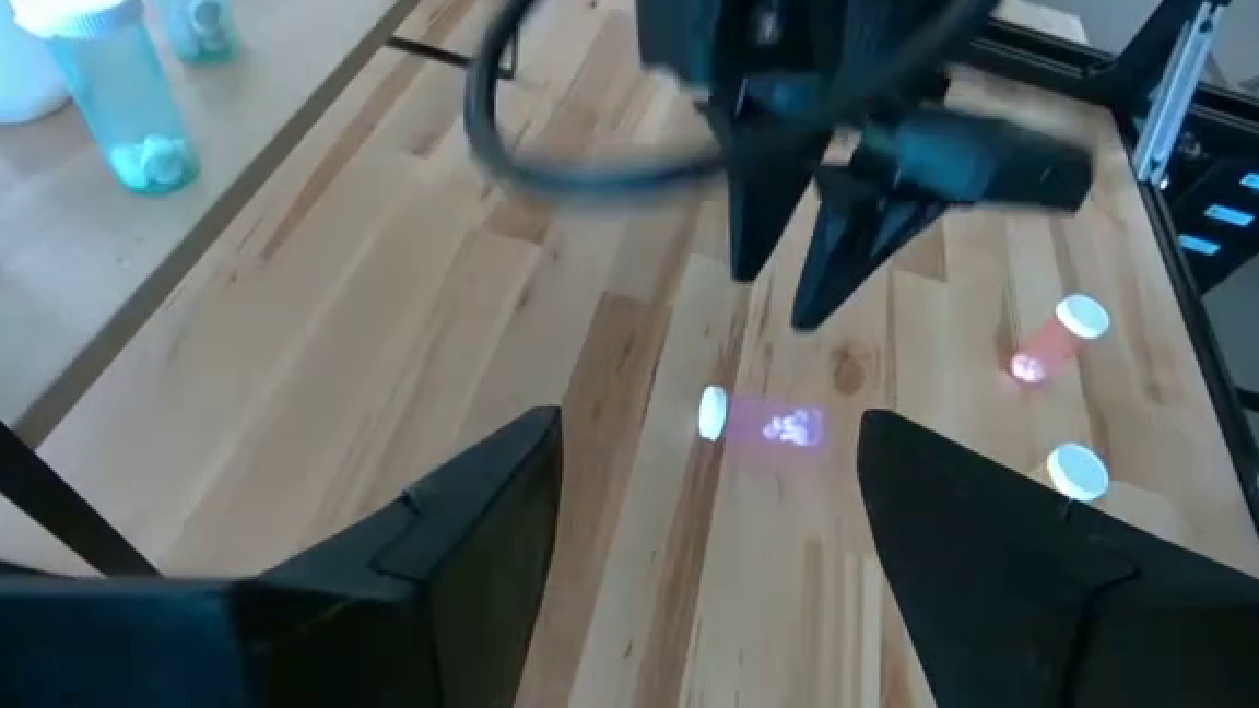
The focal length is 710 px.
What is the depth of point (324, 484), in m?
0.321
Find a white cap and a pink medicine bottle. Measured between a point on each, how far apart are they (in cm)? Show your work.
White cap: pixel (75, 1), depth ≈ 17.2 cm
Pink medicine bottle: pixel (1080, 322), depth ≈ 39.6 cm
Offset across the image ≈ 38.9 cm
Depth offset = 39.6 - 17.2 = 22.4 cm
Total distance = √(offset across the image² + depth offset²) = √(38.9² + 22.4²) = 44.9 cm
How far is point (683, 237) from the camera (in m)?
0.463
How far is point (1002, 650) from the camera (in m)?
0.072
